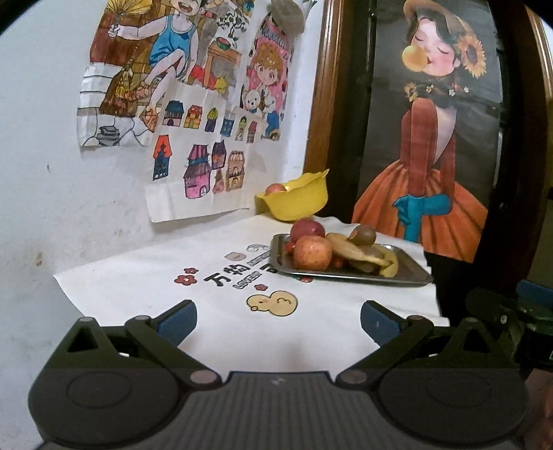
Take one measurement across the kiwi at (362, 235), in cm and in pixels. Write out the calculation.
Actual size ≈ 4.9 cm
Opposite edges: (353, 229), (373, 243)
Apparent size = √((373 − 353)² + (243 − 229)²) = 24 px
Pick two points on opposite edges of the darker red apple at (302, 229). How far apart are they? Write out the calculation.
Actual size ≈ 6.5 cm
Opposite edges: (290, 233), (322, 225)
Apparent size = √((322 − 290)² + (233 − 225)²) = 33 px
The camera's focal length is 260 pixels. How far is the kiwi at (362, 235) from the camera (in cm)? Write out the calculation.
Depth = focal length × actual size ÷ apparent size = 260 × 4.9 ÷ 24 = 53.1 cm
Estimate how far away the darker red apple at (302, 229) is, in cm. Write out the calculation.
Depth = focal length × actual size ÷ apparent size = 260 × 6.5 ÷ 33 = 51.2 cm
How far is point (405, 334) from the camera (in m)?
0.08
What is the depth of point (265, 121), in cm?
69.2
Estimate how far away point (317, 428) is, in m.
0.04
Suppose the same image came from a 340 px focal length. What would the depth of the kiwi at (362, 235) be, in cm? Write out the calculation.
Depth = focal length × actual size ÷ apparent size = 340 × 4.9 ÷ 24 = 69.4 cm
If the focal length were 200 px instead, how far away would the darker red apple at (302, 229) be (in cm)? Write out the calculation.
Depth = focal length × actual size ÷ apparent size = 200 × 6.5 ÷ 33 = 39.4 cm
